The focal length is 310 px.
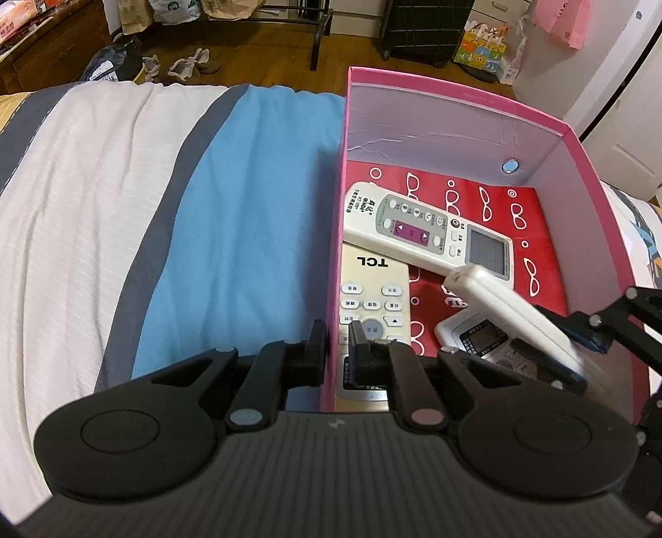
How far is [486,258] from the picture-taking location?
21.2 centimetres

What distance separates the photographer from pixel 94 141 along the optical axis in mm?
271

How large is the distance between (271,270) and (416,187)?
13.9cm

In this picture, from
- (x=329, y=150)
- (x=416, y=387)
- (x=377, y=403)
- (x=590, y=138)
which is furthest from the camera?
(x=590, y=138)

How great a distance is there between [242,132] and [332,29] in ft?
4.37

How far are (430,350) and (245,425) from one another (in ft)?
0.57

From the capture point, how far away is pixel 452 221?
0.727 feet

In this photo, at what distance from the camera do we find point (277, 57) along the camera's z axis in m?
1.07

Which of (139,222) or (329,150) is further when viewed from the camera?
(329,150)

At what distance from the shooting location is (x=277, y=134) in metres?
0.30

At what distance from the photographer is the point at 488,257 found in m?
0.21

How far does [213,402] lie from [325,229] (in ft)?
0.63

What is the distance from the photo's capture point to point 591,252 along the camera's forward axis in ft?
0.62

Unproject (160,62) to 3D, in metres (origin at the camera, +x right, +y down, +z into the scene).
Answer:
(-0.740, -0.821, 0.981)

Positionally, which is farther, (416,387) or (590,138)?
(590,138)

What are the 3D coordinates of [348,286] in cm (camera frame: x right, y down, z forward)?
(1.0, 2.1, 21.0)

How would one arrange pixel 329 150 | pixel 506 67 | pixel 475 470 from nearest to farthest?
pixel 475 470 → pixel 329 150 → pixel 506 67

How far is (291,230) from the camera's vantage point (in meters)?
0.25

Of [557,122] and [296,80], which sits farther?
[296,80]

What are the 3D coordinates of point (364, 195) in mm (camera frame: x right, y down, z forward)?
(22, -43, 220)

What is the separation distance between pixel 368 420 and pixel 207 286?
18.9cm

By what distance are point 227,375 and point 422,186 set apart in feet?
0.75

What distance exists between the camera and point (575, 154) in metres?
0.20
